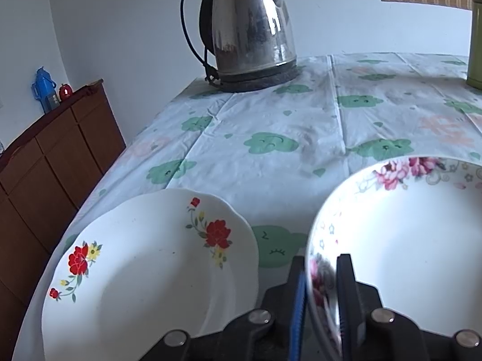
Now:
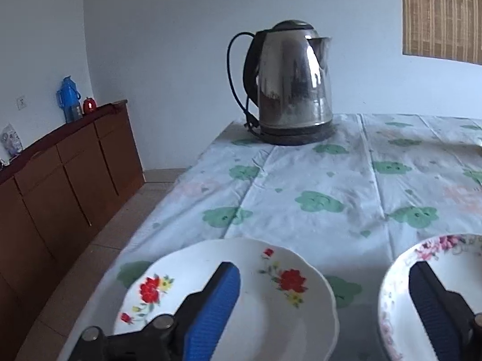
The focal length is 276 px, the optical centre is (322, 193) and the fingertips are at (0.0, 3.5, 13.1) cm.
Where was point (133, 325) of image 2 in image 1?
[60, 301]
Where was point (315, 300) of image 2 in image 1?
[239, 257]
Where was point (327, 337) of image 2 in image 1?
[247, 304]
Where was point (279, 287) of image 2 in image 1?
[205, 243]
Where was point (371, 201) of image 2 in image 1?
[331, 135]
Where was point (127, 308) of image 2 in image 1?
[56, 282]
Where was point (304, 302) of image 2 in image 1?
[227, 260]
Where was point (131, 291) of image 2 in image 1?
[60, 264]
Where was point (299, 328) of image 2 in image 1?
[220, 294]
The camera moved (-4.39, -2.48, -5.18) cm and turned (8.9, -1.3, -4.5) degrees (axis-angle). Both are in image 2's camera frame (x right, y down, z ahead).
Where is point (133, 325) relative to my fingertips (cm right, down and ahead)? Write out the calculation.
In image 1: (60, 301)
Lens distortion: too large to triangulate
Depth ≈ 16.4 cm
Right of the camera ≈ -15.2 cm
Down from the camera ≈ 10.6 cm
From the fingertips = (right, down, depth) - fingertips = (-15.2, 10.6, 16.4) - (0.0, 3.5, 13.1) = (-15.2, 7.1, 3.3) cm
Is that point where the fingertips would close? no
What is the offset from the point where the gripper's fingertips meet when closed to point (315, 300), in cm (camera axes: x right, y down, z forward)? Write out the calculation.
In image 1: (239, 257)
Lens distortion: small
Corrected for the turn = (239, 257) rotated by (-8.9, 1.3, 4.5) degrees = (235, 297)
Parallax in x = 235 - 315 = -80 px
Pixels from centre = 235 - 322 = -87 px
Depth = (focal length * move right - pixels from centre * move ahead) / parallax = (276 * (-4.39) - (-87) * (-5.18)) / (-80) = (-1211.64 - 450.66) / (-80) = -1662.3 / (-80) = 20.8 cm
Right of the camera ≈ -0.6 cm
Down from the camera ≈ 8.5 cm
From the fingertips = (right, down, depth) - fingertips = (-0.6, 8.5, 20.8) - (0.0, 3.5, 13.1) = (-0.6, 5.0, 7.7) cm
Is that point where the fingertips would close? no
